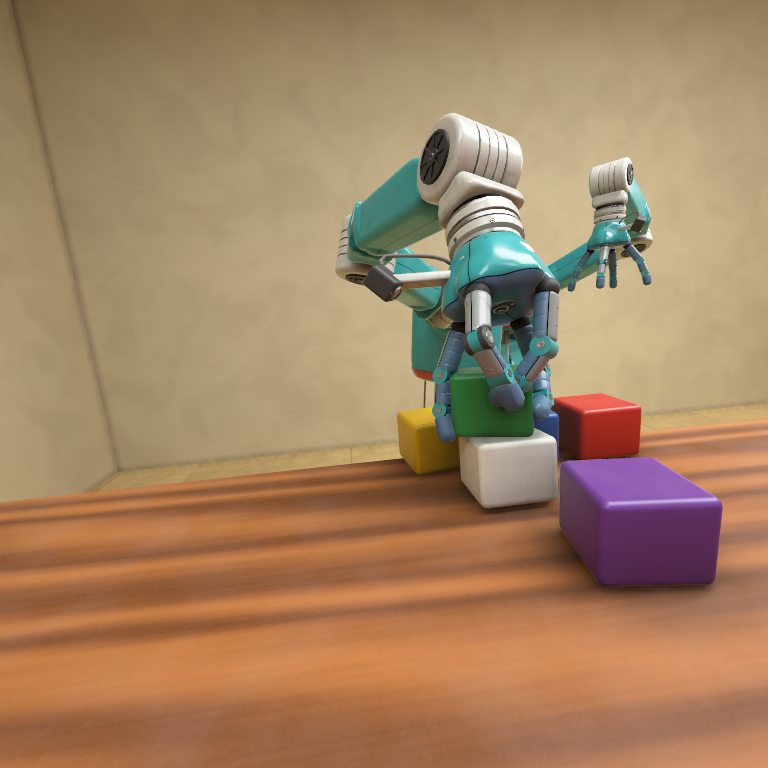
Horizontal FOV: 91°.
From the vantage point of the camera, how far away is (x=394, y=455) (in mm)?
2656

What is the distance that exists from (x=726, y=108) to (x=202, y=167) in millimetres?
3639

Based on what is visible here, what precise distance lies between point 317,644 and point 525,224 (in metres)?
3.000

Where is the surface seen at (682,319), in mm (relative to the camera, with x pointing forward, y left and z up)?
(2940, -2315, 500)

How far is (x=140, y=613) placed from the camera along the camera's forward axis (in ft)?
0.693

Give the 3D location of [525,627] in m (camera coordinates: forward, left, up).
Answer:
(0.183, -0.068, -0.117)

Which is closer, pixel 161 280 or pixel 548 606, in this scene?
pixel 548 606

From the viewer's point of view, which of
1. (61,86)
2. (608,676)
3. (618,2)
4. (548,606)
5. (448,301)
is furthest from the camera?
(618,2)

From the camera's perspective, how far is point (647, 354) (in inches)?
116.81

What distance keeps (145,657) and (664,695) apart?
22.7 cm

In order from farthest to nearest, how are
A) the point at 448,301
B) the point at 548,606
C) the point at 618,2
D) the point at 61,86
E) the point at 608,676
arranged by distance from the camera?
the point at 618,2 > the point at 61,86 > the point at 448,301 > the point at 548,606 > the point at 608,676

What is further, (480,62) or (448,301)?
(480,62)

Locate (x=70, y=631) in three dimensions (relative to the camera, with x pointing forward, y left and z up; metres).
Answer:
(0.202, 0.167, -0.132)

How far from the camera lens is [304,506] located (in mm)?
316

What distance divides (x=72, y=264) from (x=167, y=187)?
0.805m

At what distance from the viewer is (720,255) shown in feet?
9.423

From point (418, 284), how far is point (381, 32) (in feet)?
9.870

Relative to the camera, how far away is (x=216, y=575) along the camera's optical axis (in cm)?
23.8

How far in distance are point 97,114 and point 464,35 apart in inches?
93.03

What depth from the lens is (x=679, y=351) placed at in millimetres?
2987

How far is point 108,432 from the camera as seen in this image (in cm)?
269.6

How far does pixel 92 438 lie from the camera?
2.529m
